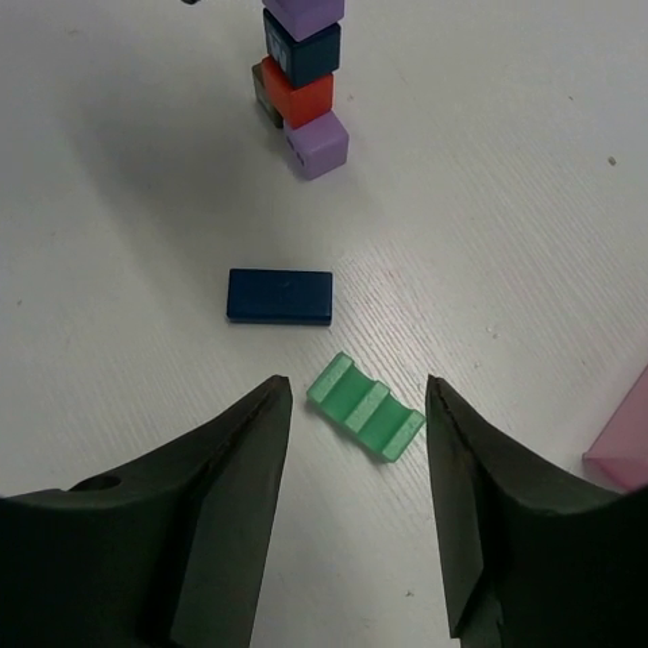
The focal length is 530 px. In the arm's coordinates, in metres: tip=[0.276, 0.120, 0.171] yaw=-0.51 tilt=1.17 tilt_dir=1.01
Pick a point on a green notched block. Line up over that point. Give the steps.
Green notched block: at (359, 404)
Spot straight below the gripper: (335, 438)
Error right in the picture: about 0.011 m
Error up in the picture: about 0.015 m
Picture right, in the arm's axes = (cos(yaw), sin(yaw)) = (cos(-0.51), sin(-0.51)) = (0.873, -0.488)
Picture up, in the arm's axes = (-sin(yaw), cos(yaw)) = (0.488, 0.873)
Move = error right * picture right + error up * picture up = 0.011 * (0.873, -0.488) + 0.015 * (0.488, 0.873) = (0.017, 0.008) m
New position = tip + move = (0.276, 0.120) + (0.017, 0.008) = (0.293, 0.128) m
Length of the move = sqrt(0.017^2 + 0.008^2) = 0.019 m
Lined up already (within 0.02 m)? 0.019 < 0.02, so yes
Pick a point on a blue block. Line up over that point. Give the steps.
Blue block: at (263, 296)
Spot straight below the gripper: (335, 438)
Error right in the picture: about -0.044 m
Error up in the picture: about 0.077 m
Picture right, in the arm's axes = (cos(yaw), sin(yaw)) = (cos(-0.51), sin(-0.51)) = (0.873, -0.488)
Picture up, in the arm's axes = (-sin(yaw), cos(yaw)) = (0.488, 0.873)
Move = error right * picture right + error up * picture up = -0.044 * (0.873, -0.488) + 0.077 * (0.488, 0.873) = (-0.001, 0.089) m
New position = tip + move = (0.276, 0.120) + (-0.001, 0.089) = (0.275, 0.209) m
Length of the move = sqrt((-0.001)^2 + 0.089^2) = 0.089 m
Lined up already (within 0.02 m)? 0.089 >= 0.02, so no
